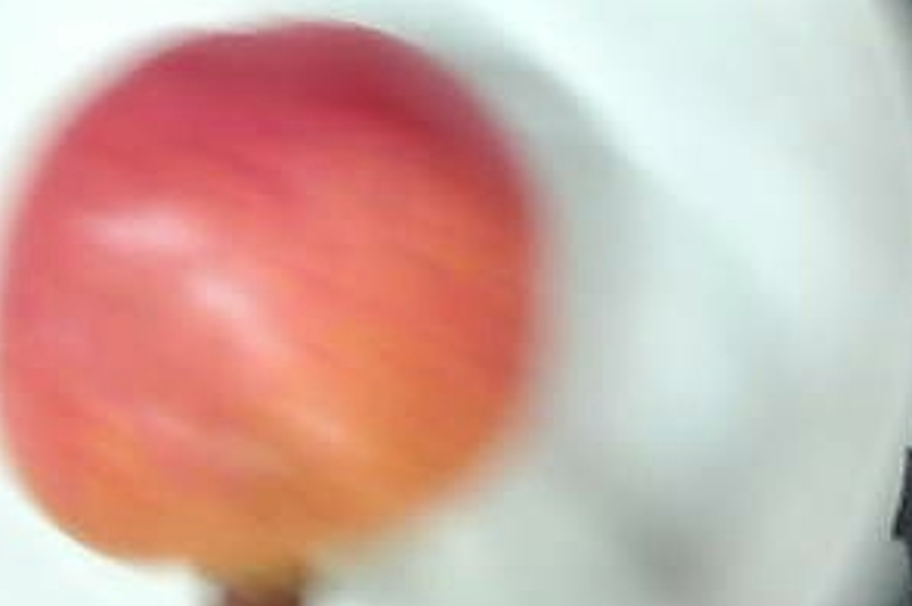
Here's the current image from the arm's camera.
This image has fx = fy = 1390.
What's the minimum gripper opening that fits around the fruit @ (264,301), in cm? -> 8.3 cm
